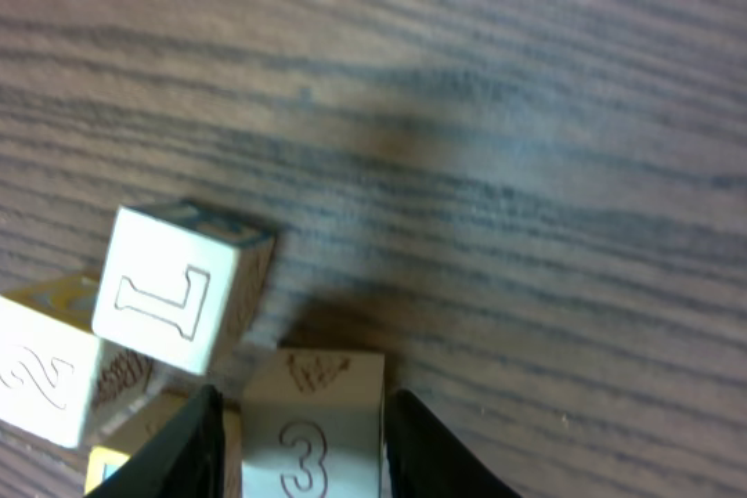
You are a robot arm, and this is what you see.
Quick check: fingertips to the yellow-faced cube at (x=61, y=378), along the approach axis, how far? 10 mm
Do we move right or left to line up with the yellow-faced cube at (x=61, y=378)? Left
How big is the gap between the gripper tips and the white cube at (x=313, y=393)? 4 mm
